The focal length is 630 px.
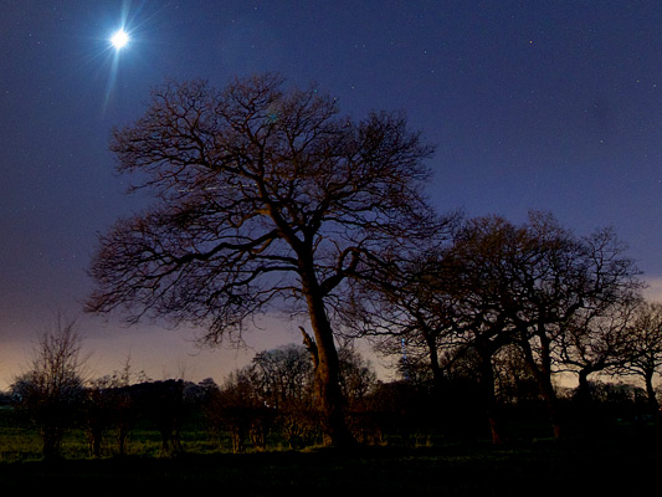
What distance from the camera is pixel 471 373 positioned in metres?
28.4

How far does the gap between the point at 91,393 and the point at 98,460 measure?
1897mm

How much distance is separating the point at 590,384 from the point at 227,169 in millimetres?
27851

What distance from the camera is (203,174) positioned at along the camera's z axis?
12770 mm

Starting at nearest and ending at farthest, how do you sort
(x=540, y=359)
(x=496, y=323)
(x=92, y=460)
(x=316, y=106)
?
(x=92, y=460) < (x=316, y=106) < (x=496, y=323) < (x=540, y=359)

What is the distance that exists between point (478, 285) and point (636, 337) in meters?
18.4

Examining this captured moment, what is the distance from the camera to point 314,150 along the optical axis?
41.9 feet

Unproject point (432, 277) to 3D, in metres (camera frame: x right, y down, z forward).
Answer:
(1.77, 0.54, 12.43)

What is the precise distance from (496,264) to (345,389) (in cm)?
617

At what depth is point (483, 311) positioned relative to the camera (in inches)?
678

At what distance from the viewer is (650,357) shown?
30.8 m

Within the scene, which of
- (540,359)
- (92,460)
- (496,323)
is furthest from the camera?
(540,359)

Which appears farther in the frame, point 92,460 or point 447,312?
point 447,312

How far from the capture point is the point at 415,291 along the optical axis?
12330mm

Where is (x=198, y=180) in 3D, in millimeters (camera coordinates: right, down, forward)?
(-2768, -1396, 12702)

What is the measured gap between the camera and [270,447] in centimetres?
1487

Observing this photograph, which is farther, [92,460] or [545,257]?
[545,257]

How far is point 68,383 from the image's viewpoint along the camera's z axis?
39.8 feet

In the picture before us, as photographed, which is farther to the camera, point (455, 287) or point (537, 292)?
point (537, 292)

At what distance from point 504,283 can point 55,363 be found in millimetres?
11713

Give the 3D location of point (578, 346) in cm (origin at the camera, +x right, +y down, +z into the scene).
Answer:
(849, 350, 2506)

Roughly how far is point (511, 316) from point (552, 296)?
3.65m

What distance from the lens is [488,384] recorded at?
21.5 metres
